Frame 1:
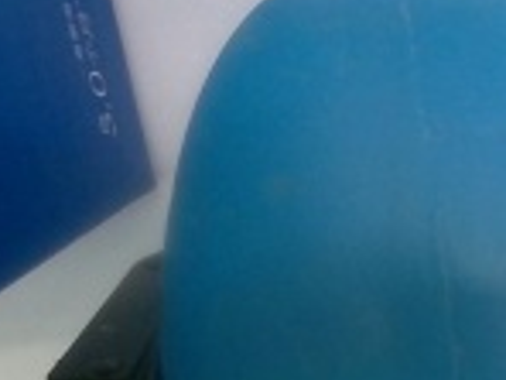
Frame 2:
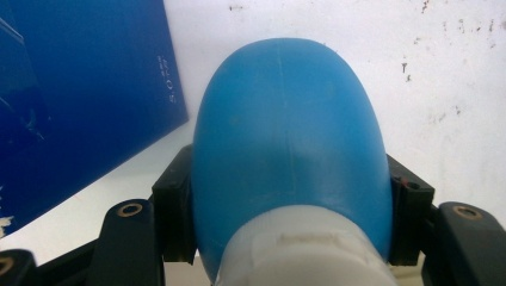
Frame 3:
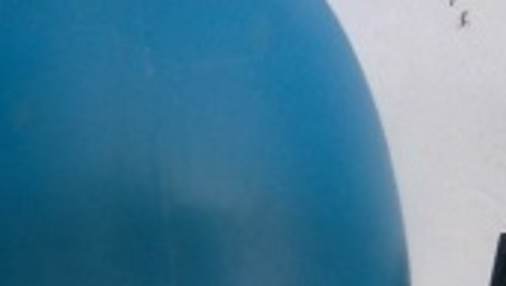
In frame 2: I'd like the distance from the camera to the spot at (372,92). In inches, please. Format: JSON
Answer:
{"result_in": 8.5}
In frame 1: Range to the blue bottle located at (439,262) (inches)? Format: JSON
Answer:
{"result_in": 2.8}
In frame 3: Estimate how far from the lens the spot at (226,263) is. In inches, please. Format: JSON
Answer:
{"result_in": 2.9}
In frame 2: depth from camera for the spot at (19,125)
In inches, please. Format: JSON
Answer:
{"result_in": 2.8}
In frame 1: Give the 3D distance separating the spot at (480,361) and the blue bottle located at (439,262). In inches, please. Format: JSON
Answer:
{"result_in": 0.4}
